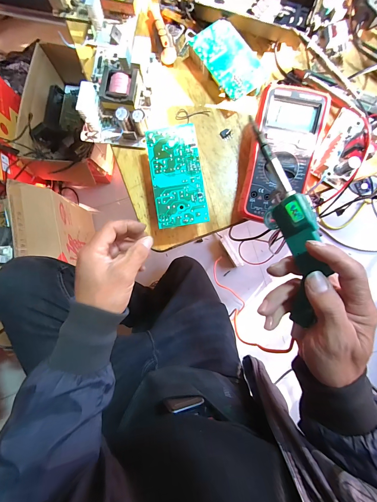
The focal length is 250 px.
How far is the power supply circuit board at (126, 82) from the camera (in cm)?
38.8
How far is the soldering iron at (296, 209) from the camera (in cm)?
25.1
